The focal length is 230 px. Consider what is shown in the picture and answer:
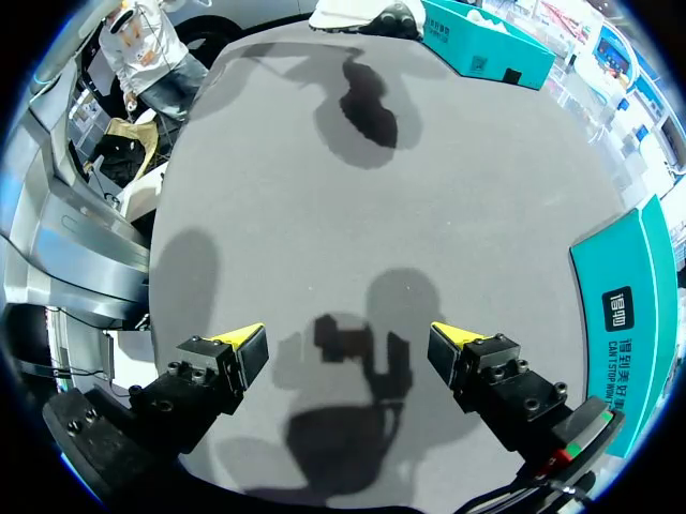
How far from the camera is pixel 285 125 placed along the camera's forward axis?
306 mm

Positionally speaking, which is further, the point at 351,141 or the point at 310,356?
the point at 351,141

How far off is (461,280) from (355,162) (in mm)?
188

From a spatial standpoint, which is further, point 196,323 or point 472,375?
point 196,323

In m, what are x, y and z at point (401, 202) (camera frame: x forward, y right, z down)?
(0.250, 0.060, -0.050)

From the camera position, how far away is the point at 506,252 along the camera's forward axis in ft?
0.726

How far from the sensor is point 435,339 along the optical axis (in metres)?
0.098

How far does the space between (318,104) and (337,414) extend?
0.426 metres

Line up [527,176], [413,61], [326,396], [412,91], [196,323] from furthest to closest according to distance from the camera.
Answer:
[413,61], [412,91], [527,176], [196,323], [326,396]

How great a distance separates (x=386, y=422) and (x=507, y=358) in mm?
179

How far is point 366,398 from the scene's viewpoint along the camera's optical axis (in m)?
0.186

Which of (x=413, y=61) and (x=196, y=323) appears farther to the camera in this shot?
(x=413, y=61)

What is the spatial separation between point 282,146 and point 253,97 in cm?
18.2

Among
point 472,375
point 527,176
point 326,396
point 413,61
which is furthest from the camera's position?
point 413,61

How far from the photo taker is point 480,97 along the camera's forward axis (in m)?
0.313

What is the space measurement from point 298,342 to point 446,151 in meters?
0.297

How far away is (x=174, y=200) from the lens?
28.2cm

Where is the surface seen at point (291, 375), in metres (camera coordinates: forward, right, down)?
(0.198, -0.058, 0.130)

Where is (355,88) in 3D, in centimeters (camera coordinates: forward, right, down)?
(32.9, 1.3, -27.7)

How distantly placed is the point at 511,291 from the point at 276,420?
29.6 cm

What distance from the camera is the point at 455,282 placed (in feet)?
0.712

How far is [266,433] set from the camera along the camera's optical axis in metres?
0.175

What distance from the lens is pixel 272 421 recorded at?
0.180m
